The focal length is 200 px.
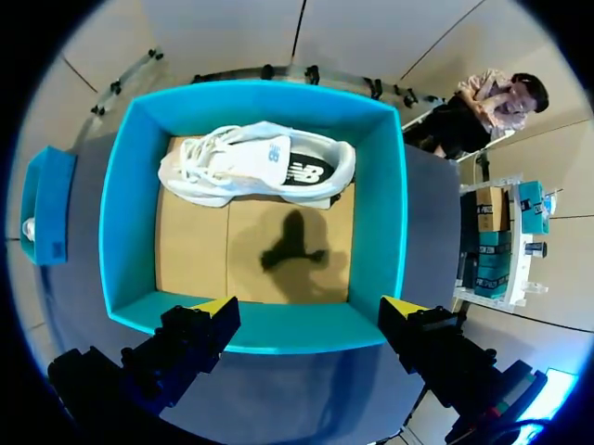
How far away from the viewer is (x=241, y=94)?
188 mm

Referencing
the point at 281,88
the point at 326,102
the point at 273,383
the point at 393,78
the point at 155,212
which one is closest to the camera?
the point at 281,88

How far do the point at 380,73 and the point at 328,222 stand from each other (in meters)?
1.45

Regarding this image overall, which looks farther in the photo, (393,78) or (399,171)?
(393,78)

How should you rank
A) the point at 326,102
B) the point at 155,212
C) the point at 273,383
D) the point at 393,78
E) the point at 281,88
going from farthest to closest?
the point at 393,78, the point at 273,383, the point at 155,212, the point at 326,102, the point at 281,88

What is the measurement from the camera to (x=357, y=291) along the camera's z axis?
0.29 meters

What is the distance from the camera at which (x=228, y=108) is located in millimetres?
216

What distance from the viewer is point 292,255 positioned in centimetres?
31.2

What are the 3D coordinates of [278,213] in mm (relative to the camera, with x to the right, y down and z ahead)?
(-50, -23, 309)

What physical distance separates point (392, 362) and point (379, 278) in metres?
0.30

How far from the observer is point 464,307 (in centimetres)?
132.2

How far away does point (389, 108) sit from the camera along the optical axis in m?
0.20

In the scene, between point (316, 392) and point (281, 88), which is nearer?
point (281, 88)

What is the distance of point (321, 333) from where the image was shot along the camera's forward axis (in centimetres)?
21.3

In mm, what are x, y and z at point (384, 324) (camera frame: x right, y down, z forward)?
(46, 60, 104)

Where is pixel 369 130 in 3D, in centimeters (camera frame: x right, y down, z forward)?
(9.3, -15.2, 26.6)

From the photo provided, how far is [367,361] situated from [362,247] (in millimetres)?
268

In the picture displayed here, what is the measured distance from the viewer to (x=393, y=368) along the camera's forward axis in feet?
1.17

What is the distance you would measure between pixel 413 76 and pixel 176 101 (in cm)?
162.8

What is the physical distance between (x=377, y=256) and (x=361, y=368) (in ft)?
0.94

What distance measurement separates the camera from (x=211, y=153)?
0.21m

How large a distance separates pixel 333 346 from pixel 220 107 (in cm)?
33.1

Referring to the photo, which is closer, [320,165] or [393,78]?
[320,165]
